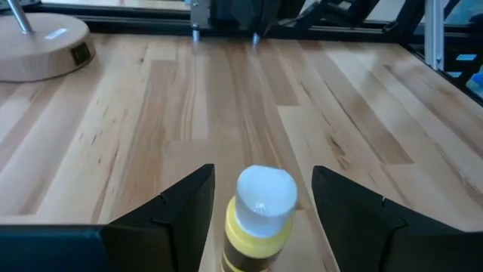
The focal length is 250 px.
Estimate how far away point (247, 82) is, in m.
0.34
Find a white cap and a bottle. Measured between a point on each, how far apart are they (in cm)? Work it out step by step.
White cap: pixel (266, 185), depth ≈ 10.7 cm
Bottle: pixel (260, 208), depth ≈ 10.2 cm
Difference in the image plane ≈ 0.9 cm
Depth difference = 10.7 − 10.2 = 0.5 cm
Distance = √(difference in the image plane² + depth difference²) = √(0.9² + 0.5²) = 1.0 cm
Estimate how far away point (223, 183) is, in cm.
22.2
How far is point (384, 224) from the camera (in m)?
0.06
